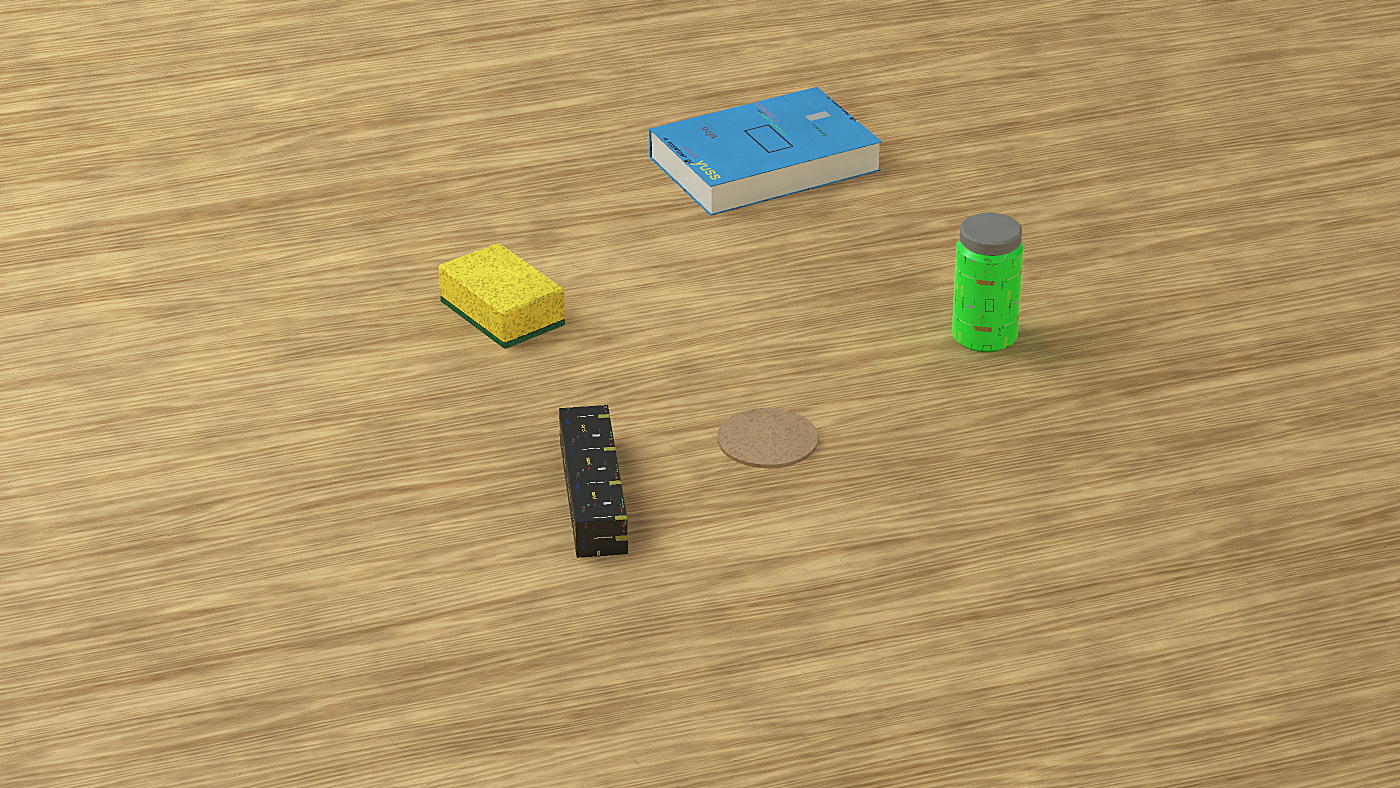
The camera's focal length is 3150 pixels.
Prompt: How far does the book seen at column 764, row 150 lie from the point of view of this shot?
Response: about 3.20 m

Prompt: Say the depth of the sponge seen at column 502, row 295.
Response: about 2.95 m

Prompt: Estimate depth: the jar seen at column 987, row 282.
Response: about 2.90 m

